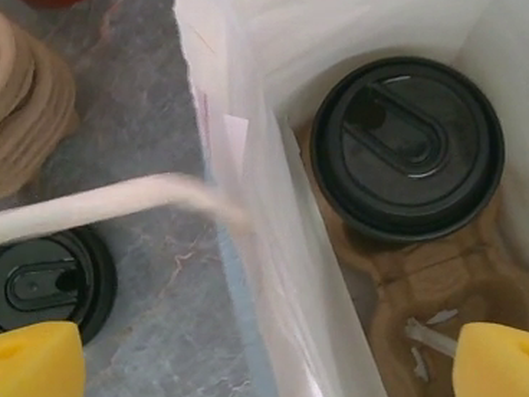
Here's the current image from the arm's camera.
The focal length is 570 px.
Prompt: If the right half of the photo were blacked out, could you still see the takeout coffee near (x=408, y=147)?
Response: no

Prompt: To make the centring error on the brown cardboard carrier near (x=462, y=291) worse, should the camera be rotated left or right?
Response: left

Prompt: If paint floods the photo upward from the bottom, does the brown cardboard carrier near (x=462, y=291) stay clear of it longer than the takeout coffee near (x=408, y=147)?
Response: no

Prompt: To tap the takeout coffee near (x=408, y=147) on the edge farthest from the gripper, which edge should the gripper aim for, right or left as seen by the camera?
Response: right

